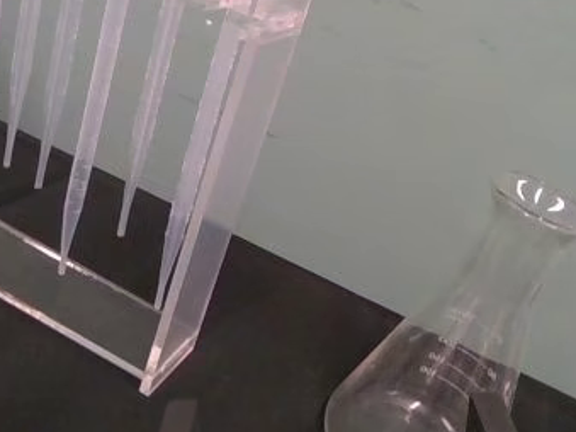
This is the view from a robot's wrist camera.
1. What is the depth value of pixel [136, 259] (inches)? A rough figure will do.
16 in
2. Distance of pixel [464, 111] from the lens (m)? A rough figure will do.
0.64 m
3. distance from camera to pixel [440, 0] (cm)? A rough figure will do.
61 cm
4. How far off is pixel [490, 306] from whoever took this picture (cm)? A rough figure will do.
27 cm
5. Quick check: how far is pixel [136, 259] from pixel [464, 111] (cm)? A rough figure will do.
37 cm
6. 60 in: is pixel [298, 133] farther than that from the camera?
no
